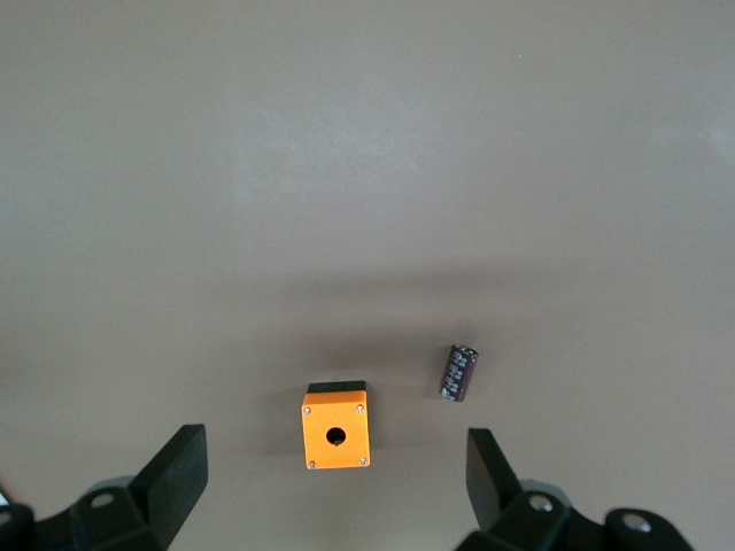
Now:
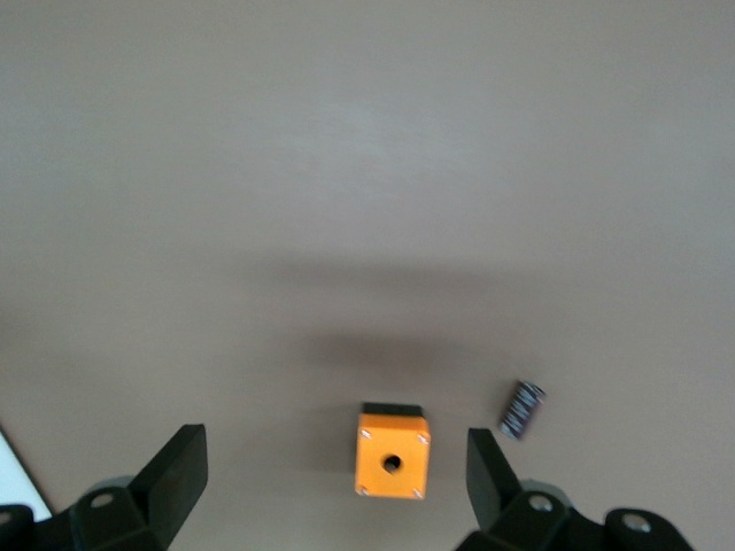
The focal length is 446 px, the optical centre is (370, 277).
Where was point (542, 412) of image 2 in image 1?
[476, 371]
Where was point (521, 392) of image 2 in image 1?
[456, 355]
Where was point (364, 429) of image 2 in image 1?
[306, 407]
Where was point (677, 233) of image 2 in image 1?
[580, 188]
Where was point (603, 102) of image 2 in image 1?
[492, 73]
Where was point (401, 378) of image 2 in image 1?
[341, 356]
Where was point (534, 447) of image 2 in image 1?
[471, 406]
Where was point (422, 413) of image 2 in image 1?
[364, 387]
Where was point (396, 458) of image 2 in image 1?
[339, 430]
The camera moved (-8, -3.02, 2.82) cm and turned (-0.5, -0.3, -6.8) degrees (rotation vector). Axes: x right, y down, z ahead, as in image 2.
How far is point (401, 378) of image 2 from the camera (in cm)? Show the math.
In image 1: (341, 356)
Lens distortion: small
Corrected for the turn = (341, 356) rotated by (0.5, 0.3, 6.8) degrees = (334, 348)
Parallax in x = 334 − 401 = -67 px
Pixels from centre = 334 − 370 = -36 px
Depth = (focal length × move right − pixels from centre × move ahead) ÷ parallax = (446 × (-8) − (-36) × 2.82) ÷ (-67) = (-3568 − (-101.52)) ÷ (-67) = -3466.48 ÷ (-67) = 51.7 cm
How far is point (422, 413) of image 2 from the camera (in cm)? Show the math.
In image 1: (364, 387)
Lens distortion: small
Corrected for the turn = (364, 387) rotated by (0.5, 0.3, 6.8) degrees = (354, 382)
Parallax in x = 354 − 422 = -68 px
Pixels from centre = 354 − 370 = -16 px
Depth = (focal length × move right − pixels from centre × move ahead) ÷ parallax = (446 × (-8) − (-16) × 2.82) ÷ (-68) = (-3568 − (-45.12)) ÷ (-68) = -3522.88 ÷ (-68) = 51.8 cm
